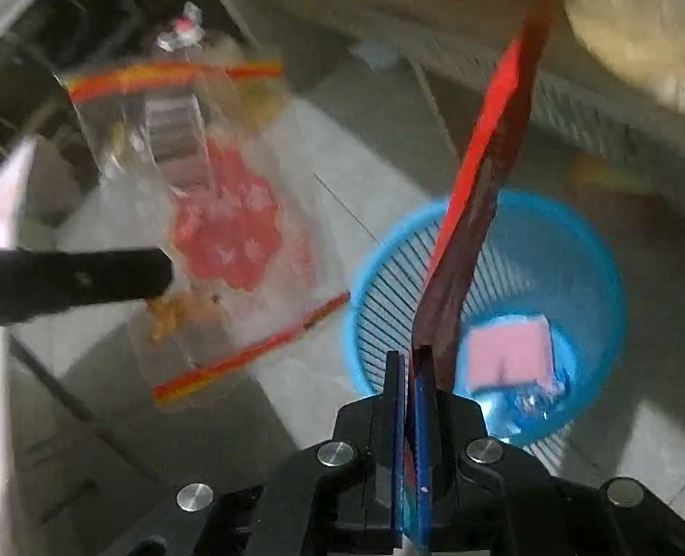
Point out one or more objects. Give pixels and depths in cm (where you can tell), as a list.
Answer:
- red snack bag (483, 181): 12.1 cm
- pink packet (506, 358): 53.0 cm
- clear plastic wrapper (219, 225)
- blue basket (594, 269): 36.5 cm

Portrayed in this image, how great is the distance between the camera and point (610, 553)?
5.3 cm

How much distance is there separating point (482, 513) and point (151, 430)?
2.880ft

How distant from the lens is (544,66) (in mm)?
277

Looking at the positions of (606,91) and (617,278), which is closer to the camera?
(606,91)

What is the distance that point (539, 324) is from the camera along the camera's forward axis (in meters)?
0.533

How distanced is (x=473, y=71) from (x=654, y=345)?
0.399 meters

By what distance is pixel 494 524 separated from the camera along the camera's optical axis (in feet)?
0.212

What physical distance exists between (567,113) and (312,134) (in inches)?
31.45

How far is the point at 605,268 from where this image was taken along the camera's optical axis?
0.336 meters

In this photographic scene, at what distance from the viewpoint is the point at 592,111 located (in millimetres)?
254

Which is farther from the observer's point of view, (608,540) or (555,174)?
(555,174)

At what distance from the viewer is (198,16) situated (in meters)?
1.063

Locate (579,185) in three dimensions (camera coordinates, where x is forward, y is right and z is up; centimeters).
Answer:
(49.5, 28.9, 11.3)

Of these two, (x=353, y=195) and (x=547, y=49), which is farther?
(x=353, y=195)

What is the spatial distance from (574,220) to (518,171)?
35.5 centimetres

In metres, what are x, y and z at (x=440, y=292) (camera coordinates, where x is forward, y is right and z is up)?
(0.120, 0.026, -0.004)

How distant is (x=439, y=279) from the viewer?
0.389 ft
